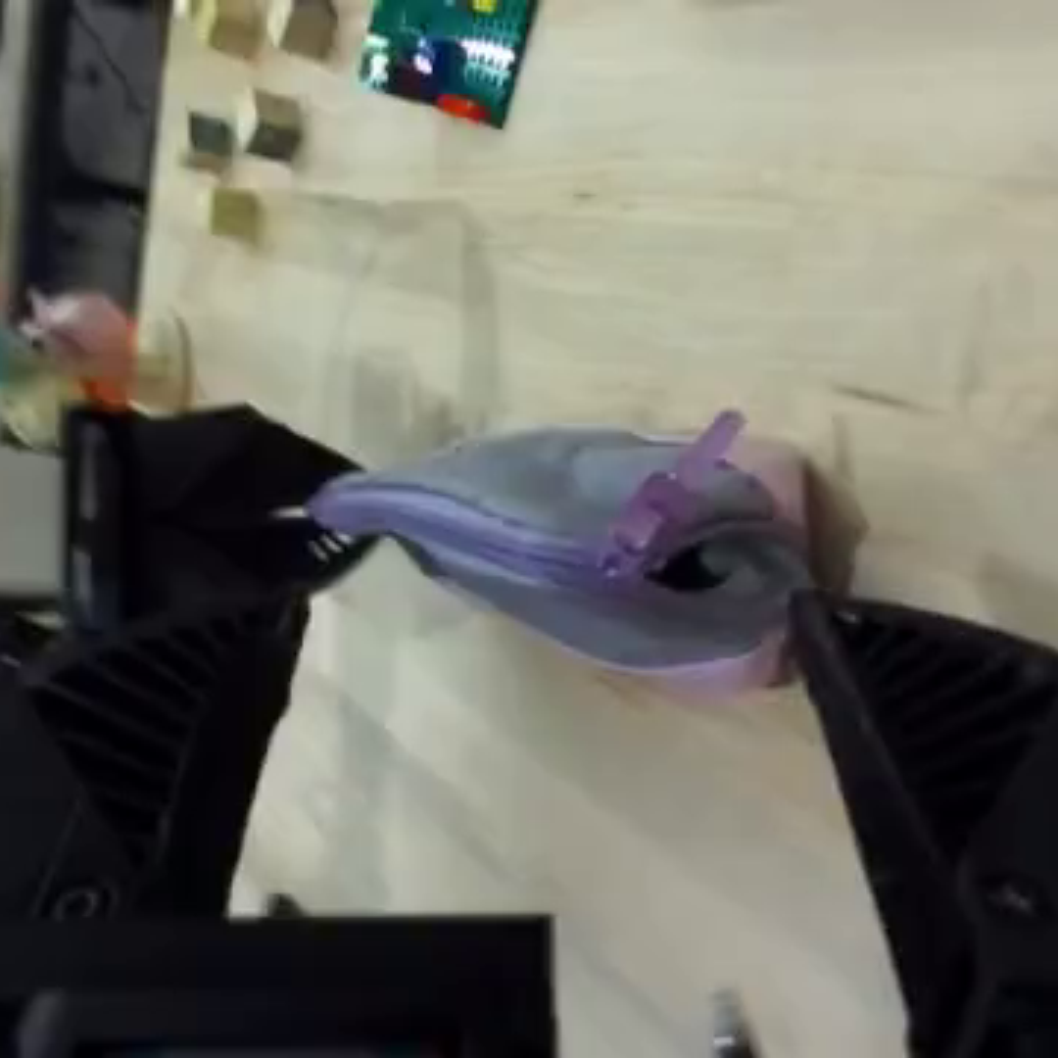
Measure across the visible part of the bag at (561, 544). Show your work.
Real span ≈ 7.1 cm
Edges: (551, 429), (571, 648)
Span in the image = √((571 − 551)² + (648 − 429)²) = 220 px
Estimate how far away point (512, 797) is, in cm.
48.2
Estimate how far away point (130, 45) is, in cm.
291.8
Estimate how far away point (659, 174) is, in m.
0.41
